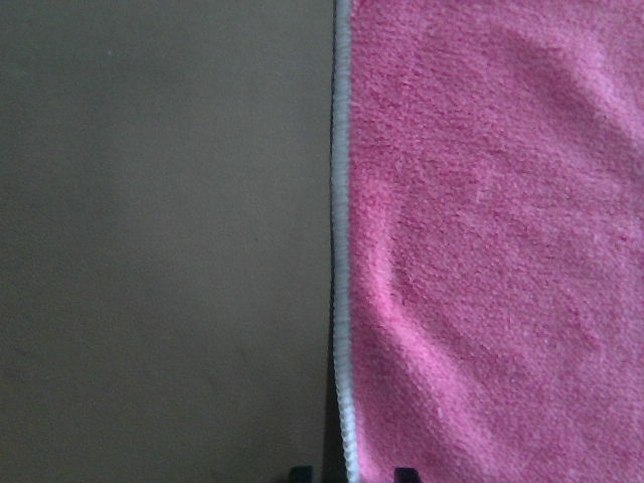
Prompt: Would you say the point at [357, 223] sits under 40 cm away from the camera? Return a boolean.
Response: True

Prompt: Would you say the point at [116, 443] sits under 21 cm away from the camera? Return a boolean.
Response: True

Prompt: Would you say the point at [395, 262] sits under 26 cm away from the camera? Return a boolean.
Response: True

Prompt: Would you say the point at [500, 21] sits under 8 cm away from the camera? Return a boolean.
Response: False

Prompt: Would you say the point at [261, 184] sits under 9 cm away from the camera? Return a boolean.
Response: False

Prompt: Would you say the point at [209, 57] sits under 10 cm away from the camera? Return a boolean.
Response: False

